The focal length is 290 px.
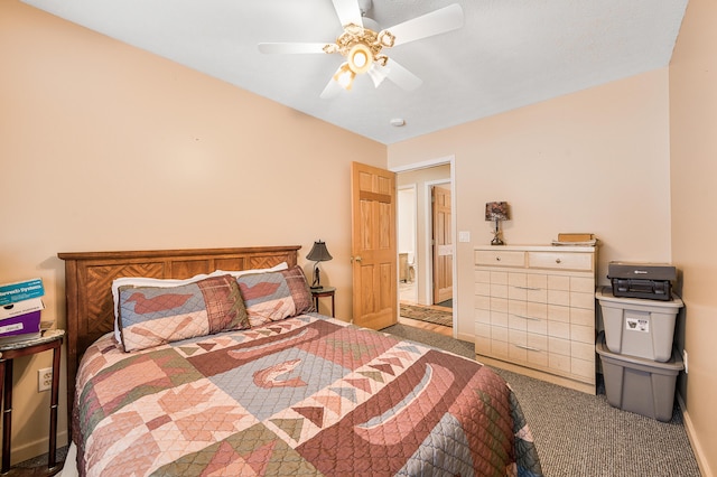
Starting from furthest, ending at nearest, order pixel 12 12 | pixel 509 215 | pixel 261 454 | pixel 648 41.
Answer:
pixel 509 215 > pixel 648 41 > pixel 12 12 > pixel 261 454

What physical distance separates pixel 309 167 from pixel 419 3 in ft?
5.85

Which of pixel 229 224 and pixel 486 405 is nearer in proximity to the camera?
pixel 486 405

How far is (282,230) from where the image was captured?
283 cm

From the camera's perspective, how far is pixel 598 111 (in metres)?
2.49

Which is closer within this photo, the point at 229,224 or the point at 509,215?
the point at 229,224

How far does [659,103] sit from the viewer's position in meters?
2.25

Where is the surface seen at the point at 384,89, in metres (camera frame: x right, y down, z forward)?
(0.23, -1.30, 2.53)

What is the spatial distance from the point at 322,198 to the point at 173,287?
69.3 inches

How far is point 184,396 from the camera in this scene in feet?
3.54

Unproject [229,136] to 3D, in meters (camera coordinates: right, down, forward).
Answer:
(-1.09, -0.86, 2.45)

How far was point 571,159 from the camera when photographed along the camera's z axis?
2.62 meters

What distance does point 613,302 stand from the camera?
203 cm

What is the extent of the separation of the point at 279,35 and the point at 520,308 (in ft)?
9.06

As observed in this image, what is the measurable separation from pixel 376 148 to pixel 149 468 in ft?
12.2

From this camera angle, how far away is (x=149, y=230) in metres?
2.04

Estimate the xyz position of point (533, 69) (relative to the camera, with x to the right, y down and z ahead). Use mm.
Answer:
(1359, -1307, 2262)

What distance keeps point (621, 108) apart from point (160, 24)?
341cm

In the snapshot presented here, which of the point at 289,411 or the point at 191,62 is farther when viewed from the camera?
the point at 191,62

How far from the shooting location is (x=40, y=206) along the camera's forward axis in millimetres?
1658

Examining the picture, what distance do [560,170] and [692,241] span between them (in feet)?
3.96

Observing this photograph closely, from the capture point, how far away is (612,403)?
6.66 feet

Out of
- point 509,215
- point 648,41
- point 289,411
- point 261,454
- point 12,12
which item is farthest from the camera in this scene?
point 509,215
